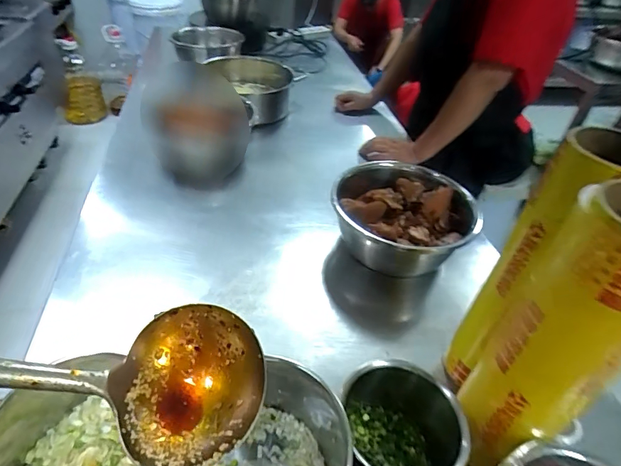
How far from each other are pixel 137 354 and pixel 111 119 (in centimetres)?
255.5

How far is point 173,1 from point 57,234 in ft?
4.522

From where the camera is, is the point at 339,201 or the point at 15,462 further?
the point at 339,201

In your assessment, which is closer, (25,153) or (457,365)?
(457,365)

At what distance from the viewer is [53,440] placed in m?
0.465

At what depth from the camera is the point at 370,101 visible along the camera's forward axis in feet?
4.138

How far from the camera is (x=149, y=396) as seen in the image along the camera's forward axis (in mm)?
331

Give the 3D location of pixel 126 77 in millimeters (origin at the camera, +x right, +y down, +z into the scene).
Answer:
(-1086, -921, 2325)

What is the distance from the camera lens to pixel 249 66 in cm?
128.7

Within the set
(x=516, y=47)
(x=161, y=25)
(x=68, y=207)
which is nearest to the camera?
(x=516, y=47)

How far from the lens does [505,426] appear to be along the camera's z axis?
0.444m

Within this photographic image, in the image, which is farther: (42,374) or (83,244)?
(83,244)

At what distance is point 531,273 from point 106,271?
2.328 meters

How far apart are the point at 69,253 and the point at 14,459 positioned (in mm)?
2051

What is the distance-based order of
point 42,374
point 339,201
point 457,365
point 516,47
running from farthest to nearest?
1. point 516,47
2. point 339,201
3. point 457,365
4. point 42,374

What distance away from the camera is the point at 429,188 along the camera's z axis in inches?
32.93

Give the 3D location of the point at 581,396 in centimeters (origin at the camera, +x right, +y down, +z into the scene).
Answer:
(24.1, 14.5, 38.7)

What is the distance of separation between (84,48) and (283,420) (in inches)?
99.18

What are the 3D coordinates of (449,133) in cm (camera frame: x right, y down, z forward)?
(32.5, -23.8, 98.3)

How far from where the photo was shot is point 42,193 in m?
2.141

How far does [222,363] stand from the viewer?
355mm

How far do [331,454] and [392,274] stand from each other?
344 millimetres

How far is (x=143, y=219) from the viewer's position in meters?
2.563
